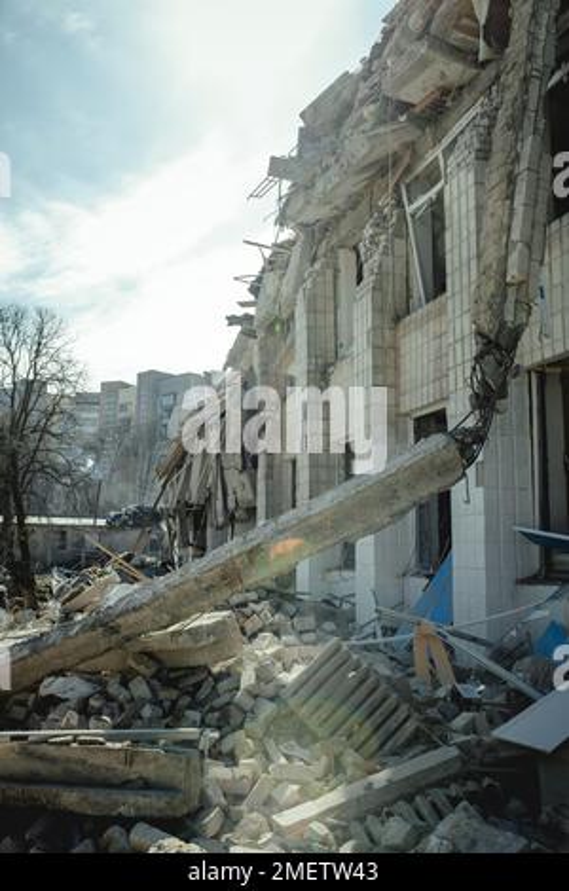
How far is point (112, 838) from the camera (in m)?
4.090
